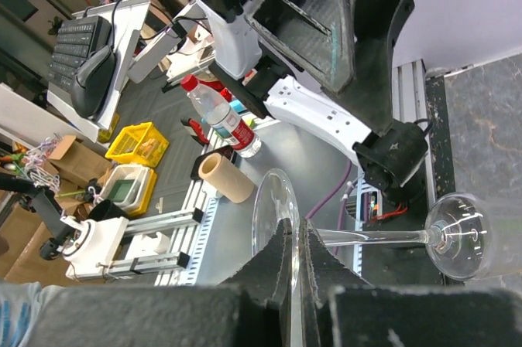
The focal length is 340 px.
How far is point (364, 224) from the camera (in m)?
0.546
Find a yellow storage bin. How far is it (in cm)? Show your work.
Pixel: (140, 144)
Opposite edges: (129, 163), (152, 123)
Size in the image = √((152 - 129)² + (163 - 123)²) = 46 px
Physical size ≈ 37.9 cm
Depth = focal length × physical size / size in the image = 340 × 37.9 / 46 = 280.1 cm
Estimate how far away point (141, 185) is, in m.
2.527
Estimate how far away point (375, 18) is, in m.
0.263
